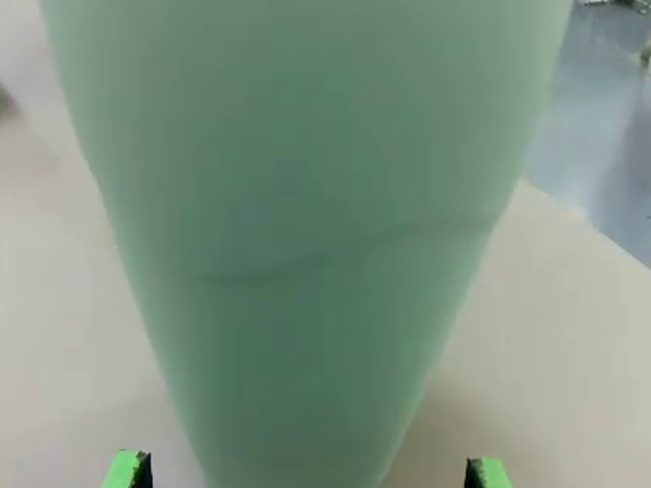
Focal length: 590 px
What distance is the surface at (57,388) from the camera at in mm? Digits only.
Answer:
185
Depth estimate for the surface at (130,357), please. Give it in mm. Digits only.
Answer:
194
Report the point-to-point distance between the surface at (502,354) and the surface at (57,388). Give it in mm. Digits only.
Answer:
159
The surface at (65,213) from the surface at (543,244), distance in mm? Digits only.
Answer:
221
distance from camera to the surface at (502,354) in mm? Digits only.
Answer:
207
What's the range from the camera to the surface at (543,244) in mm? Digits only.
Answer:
254
